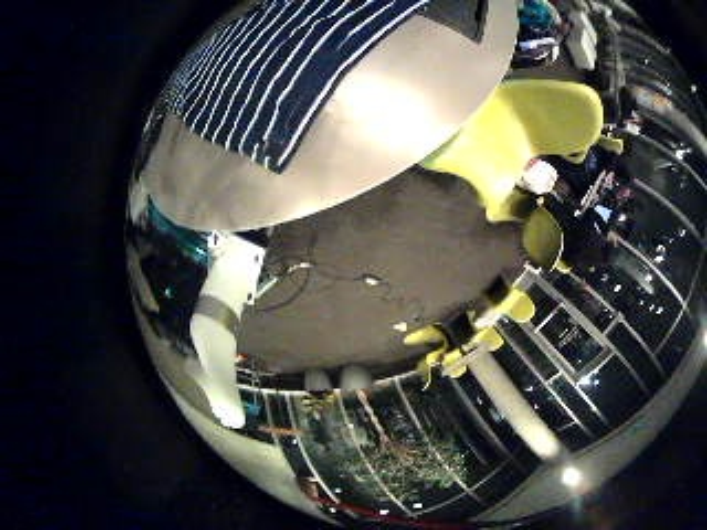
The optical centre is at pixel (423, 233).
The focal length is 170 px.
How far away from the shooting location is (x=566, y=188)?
2.041 meters

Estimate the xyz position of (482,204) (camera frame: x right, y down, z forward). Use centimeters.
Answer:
(36.3, -18.1, 98.9)

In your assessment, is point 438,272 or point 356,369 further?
point 356,369

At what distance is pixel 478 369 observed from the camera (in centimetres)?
258.5

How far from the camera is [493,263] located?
7.169ft

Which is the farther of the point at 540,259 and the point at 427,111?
the point at 540,259

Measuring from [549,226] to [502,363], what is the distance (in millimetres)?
5421

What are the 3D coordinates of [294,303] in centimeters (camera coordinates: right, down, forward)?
(-109.8, 59.8, 111.6)

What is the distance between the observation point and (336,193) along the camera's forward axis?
0.728 feet

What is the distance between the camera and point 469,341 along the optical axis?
2.508 meters

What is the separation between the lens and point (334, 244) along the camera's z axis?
104.1cm

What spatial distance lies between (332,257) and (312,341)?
1.271m

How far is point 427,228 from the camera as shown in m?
1.329

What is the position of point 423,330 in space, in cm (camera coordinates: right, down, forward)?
(-1.6, 146.5, 229.4)

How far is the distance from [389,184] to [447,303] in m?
1.810

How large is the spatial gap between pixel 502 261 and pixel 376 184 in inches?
95.57

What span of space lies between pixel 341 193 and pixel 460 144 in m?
0.548

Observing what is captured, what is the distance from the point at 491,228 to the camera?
1.725 metres

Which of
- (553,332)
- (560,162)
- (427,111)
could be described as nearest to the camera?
(427,111)

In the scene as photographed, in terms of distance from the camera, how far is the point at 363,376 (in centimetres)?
196.7

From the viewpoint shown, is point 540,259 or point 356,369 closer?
point 540,259

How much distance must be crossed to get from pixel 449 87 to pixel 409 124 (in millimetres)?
95

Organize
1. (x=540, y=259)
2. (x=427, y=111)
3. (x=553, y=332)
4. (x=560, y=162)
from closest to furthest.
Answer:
(x=427, y=111) → (x=540, y=259) → (x=560, y=162) → (x=553, y=332)
